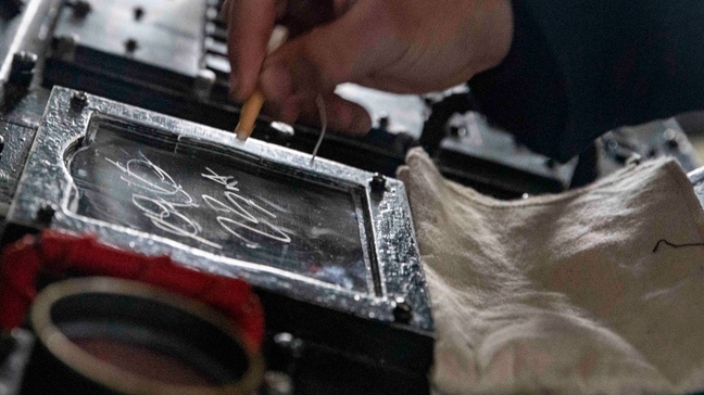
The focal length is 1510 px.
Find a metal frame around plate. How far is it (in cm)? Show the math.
Pixel: (283, 282)
Endpoints: (32, 149), (423, 272)
Span in pixels = sqrt((423 - 32)**2 + (272 - 149)**2) = 410 px
True span ~ 15.5 cm
Distance from the camera = focal length * true span / span in pixels = 1510 * 15.5 / 410 = 57.1 cm
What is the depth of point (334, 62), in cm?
65.4
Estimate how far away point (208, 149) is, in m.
0.62
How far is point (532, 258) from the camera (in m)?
0.61
